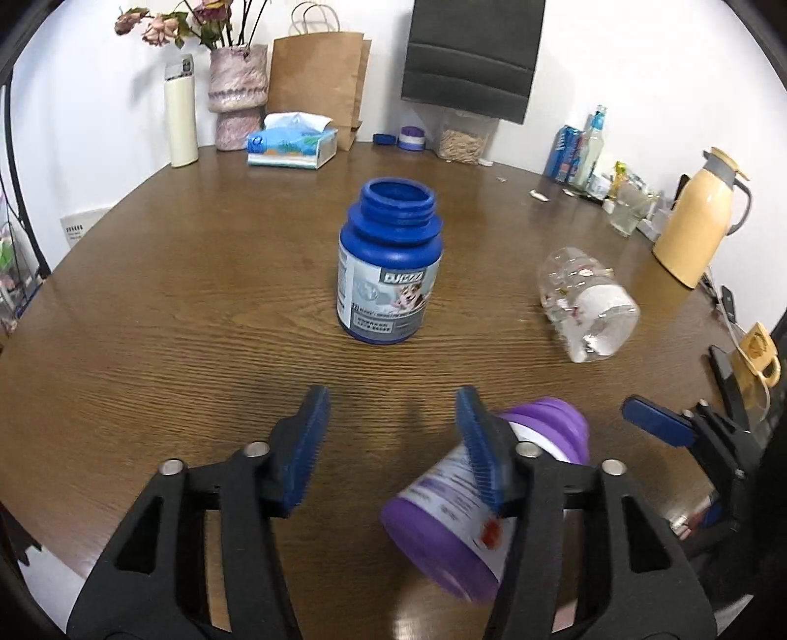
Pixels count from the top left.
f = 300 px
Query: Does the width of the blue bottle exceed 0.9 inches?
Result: Yes.
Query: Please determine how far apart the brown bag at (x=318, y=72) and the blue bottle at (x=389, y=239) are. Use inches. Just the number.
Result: 21.8
